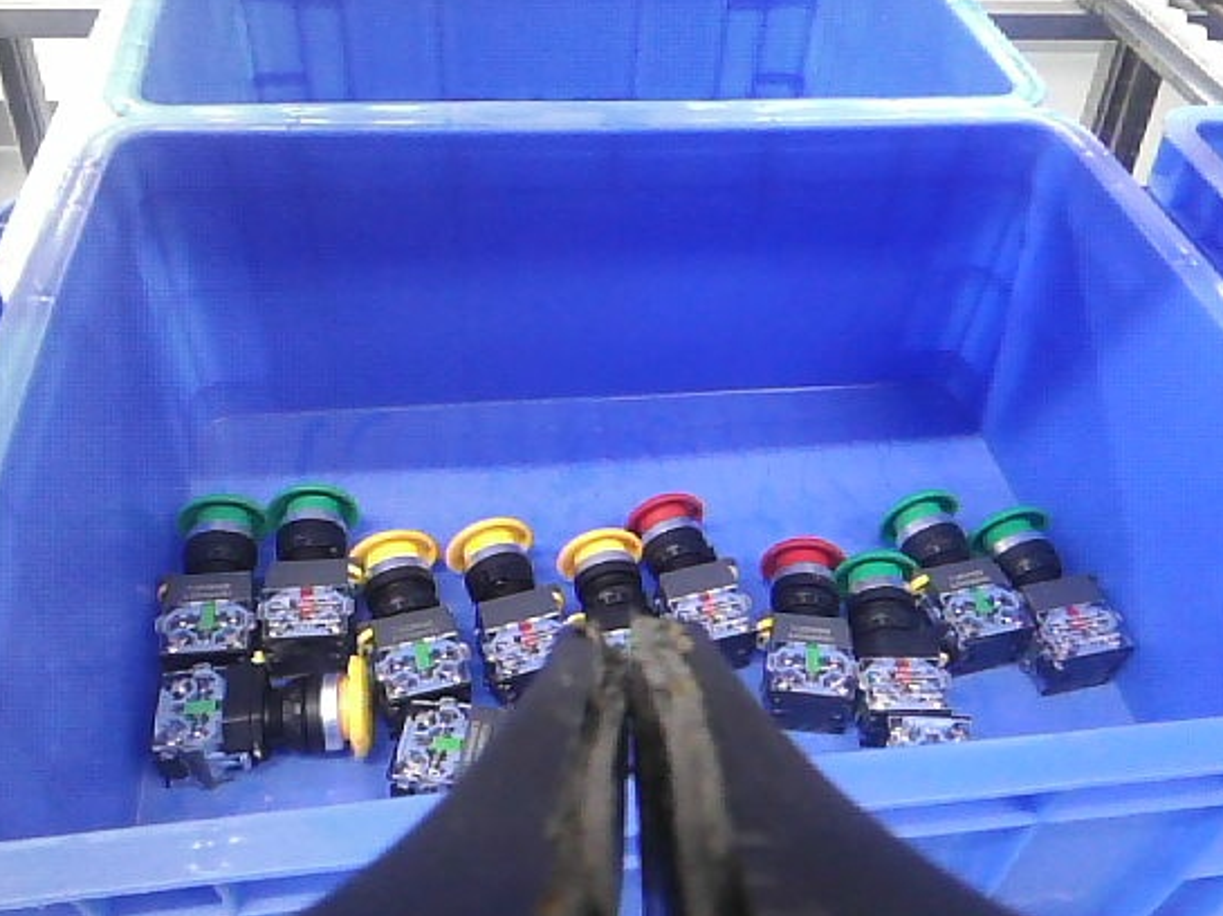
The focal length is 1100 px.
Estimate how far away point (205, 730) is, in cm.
40.1
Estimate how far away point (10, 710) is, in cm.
30.2
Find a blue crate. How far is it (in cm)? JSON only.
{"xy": [746, 32], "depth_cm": 79.1}
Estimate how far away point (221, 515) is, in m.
0.466
